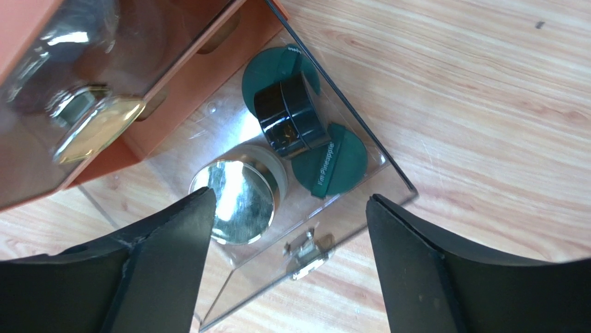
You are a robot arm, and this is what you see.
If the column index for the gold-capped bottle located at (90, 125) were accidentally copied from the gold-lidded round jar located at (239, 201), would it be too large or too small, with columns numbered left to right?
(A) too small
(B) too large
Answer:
(B) too large
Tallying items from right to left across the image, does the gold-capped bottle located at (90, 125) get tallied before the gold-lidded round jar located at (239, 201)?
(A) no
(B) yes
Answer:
(A) no
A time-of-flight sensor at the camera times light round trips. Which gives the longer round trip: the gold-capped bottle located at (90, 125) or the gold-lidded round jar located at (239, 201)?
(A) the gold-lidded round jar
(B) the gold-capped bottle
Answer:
(A) the gold-lidded round jar
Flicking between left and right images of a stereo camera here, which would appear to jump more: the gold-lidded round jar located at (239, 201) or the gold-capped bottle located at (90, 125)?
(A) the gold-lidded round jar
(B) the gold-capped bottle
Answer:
(B) the gold-capped bottle
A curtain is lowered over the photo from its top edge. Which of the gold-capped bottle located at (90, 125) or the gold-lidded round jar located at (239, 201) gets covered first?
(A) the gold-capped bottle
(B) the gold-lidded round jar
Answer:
(A) the gold-capped bottle
